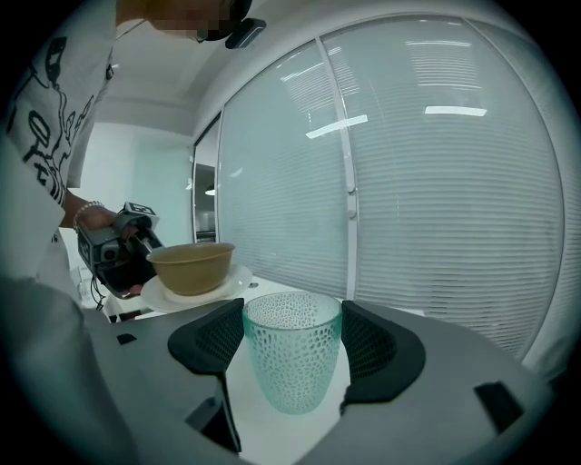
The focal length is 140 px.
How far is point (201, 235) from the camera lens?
75.17 inches

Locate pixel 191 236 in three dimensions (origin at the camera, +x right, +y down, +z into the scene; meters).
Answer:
(-1.324, 0.055, 1.589)

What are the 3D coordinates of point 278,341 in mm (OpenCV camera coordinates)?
(-7, 63, 67)

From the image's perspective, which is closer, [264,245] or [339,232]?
[339,232]

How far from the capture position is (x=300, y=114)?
0.592 metres

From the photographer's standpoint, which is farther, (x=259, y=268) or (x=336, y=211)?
(x=259, y=268)

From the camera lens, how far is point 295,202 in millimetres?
657

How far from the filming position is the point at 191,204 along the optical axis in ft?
5.190

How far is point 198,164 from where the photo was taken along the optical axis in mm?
1672

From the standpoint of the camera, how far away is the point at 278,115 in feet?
2.189

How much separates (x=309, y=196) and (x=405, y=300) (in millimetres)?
590

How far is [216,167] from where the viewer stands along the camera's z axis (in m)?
1.057

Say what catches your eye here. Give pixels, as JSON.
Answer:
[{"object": "dimpled glass", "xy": [293, 358]}]

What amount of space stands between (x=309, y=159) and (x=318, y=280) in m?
0.573

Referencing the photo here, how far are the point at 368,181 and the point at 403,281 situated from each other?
40.3 cm

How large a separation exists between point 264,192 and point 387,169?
2.021ft

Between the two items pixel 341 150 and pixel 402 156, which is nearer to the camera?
pixel 402 156

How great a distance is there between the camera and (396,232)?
417mm
